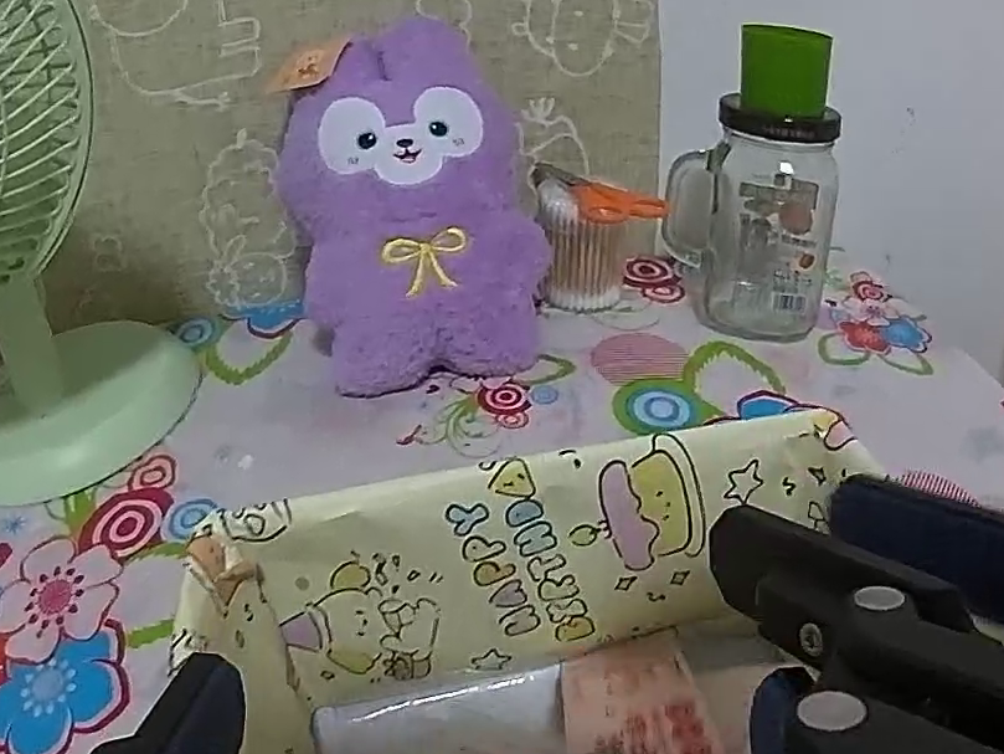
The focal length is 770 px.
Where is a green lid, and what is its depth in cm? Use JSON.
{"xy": [786, 73], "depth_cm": 35.6}
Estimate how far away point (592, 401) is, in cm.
40.7
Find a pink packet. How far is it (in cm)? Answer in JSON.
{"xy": [636, 711], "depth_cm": 20.9}
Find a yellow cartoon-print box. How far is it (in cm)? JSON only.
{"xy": [485, 512], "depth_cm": 21.4}
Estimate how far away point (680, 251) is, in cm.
47.6
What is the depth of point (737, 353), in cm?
43.8
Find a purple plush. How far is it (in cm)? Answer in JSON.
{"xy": [417, 213], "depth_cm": 38.6}
